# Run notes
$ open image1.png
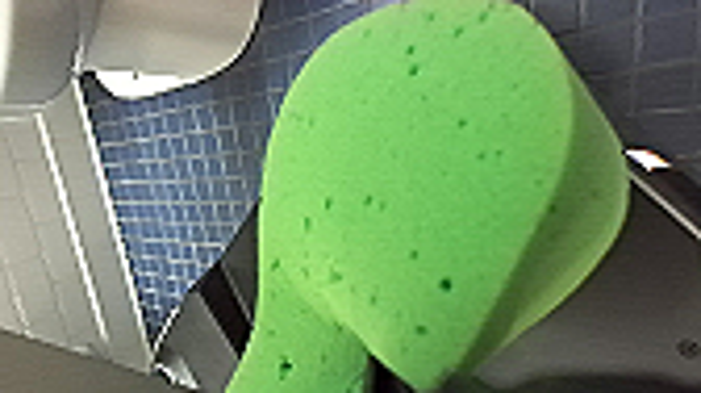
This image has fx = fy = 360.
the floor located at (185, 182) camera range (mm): 842
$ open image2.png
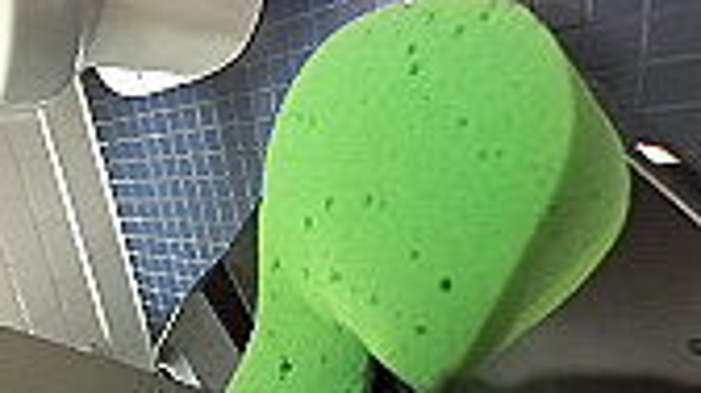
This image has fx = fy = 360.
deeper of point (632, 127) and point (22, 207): point (22, 207)
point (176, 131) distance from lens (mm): 814
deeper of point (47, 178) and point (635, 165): point (47, 178)
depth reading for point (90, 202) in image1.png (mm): 999
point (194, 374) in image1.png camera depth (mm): 491
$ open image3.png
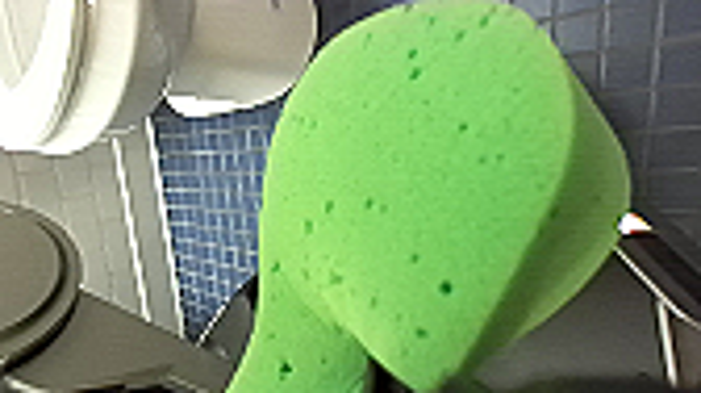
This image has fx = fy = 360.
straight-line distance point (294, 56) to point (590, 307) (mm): 618
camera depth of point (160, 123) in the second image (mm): 836
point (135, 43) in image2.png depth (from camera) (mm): 541
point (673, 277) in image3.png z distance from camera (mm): 262
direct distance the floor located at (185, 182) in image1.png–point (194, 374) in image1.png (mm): 475
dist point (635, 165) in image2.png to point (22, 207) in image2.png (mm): 1167
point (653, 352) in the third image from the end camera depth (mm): 212
